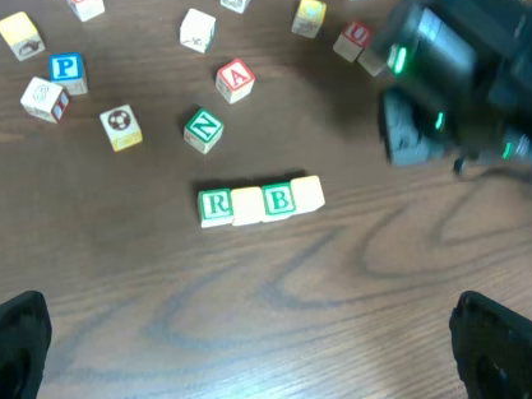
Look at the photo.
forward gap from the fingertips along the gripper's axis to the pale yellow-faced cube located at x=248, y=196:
27.3 cm
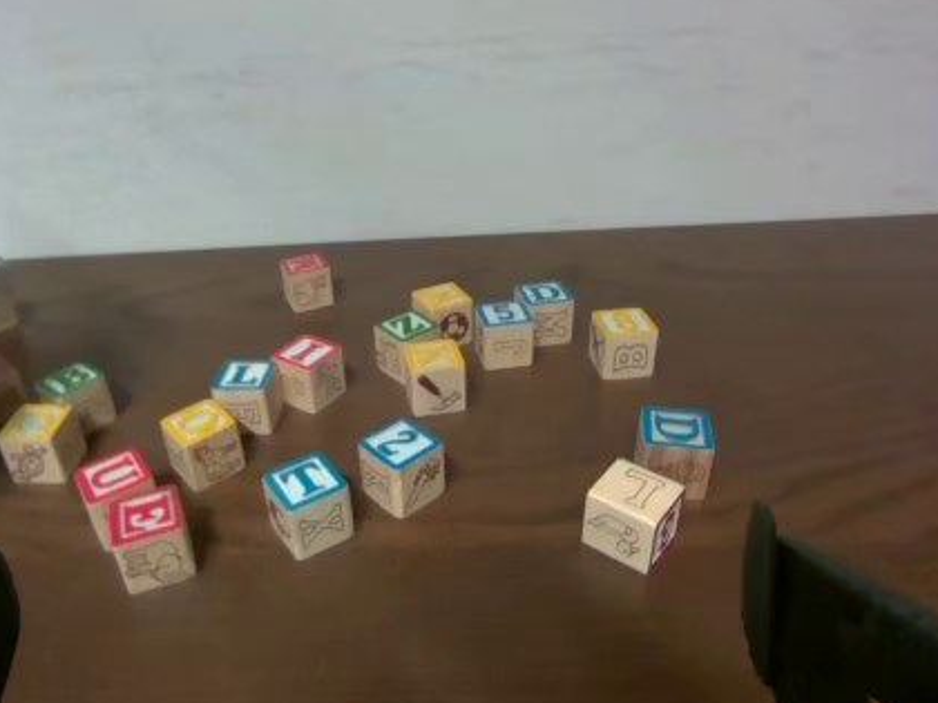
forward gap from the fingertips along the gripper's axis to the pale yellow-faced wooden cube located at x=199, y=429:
23.8 cm
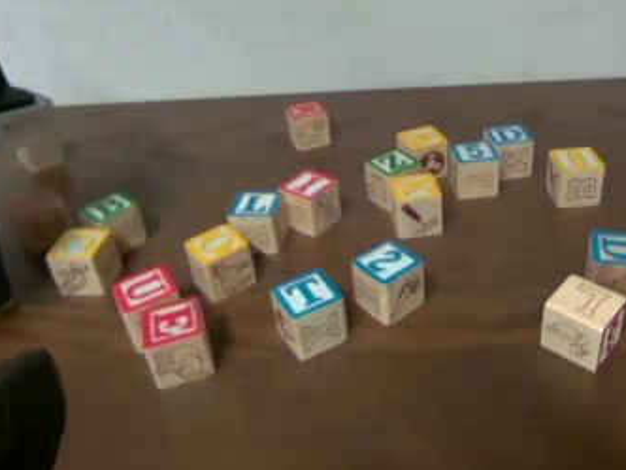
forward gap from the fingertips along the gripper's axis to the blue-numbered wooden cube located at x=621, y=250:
21.6 cm
